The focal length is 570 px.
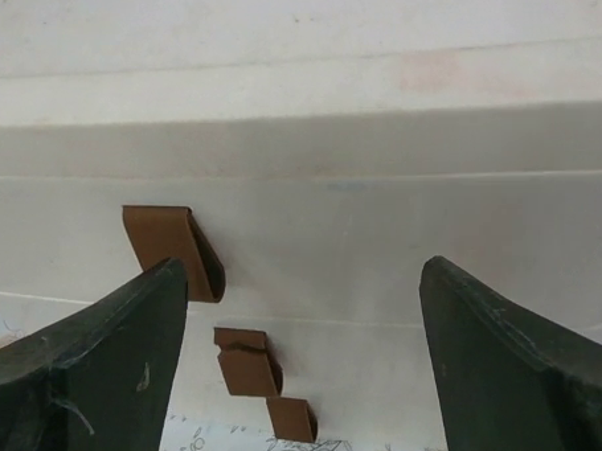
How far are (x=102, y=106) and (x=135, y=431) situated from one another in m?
0.071

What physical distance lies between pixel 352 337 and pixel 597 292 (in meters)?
0.083

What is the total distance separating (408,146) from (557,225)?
0.145 feet

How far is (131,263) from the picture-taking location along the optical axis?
0.596ft

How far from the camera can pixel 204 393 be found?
0.971 feet

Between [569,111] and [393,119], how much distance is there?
0.108ft

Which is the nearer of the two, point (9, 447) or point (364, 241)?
point (9, 447)

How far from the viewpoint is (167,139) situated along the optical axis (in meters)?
0.129

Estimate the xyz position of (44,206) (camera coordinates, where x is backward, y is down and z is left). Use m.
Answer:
(-0.163, -0.005, 0.073)

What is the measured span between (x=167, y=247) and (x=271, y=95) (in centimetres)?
6.1

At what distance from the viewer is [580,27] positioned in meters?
0.130

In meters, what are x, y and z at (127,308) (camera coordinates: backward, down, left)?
(-0.105, 0.015, 0.032)

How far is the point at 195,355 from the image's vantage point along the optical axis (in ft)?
0.809

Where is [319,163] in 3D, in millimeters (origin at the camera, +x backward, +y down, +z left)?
(-127, -14, -4)

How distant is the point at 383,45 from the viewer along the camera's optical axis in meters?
0.143

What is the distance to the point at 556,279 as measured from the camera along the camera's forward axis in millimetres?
153

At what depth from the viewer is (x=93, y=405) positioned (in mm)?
87

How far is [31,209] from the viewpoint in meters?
0.165

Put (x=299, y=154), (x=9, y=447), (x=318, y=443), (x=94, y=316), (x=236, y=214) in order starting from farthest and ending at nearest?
(x=318, y=443), (x=236, y=214), (x=299, y=154), (x=94, y=316), (x=9, y=447)

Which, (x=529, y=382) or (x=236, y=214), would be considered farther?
(x=236, y=214)

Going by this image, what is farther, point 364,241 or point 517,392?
point 364,241

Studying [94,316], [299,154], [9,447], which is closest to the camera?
[9,447]

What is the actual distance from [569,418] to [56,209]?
14.2cm
